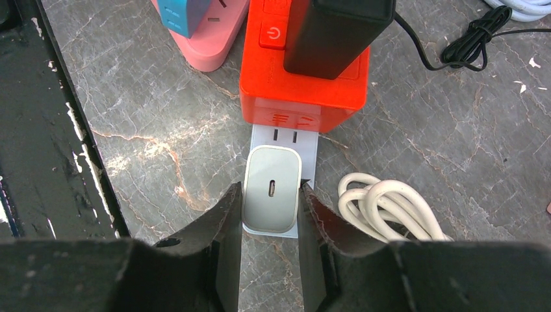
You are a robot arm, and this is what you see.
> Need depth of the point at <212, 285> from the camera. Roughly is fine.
The point at <212, 285> sits about 6cm away.
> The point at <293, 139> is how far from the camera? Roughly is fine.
Somewhere near 18cm.
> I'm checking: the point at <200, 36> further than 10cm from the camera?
Yes.
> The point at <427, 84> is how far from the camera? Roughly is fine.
Around 23cm.
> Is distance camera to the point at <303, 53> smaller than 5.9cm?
No.
